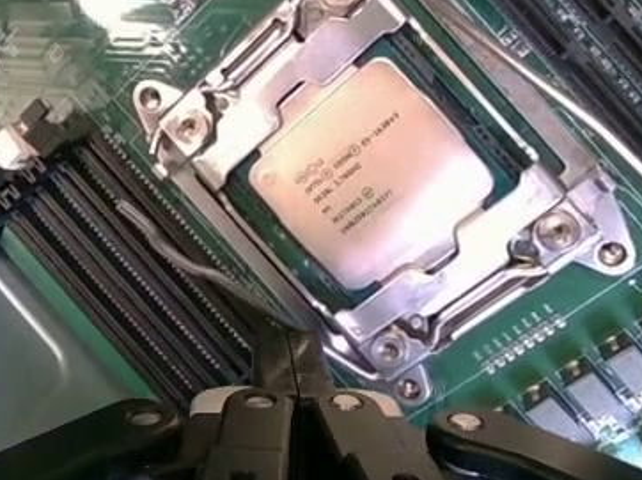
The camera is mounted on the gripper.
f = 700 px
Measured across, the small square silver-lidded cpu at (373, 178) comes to 0.042 m.
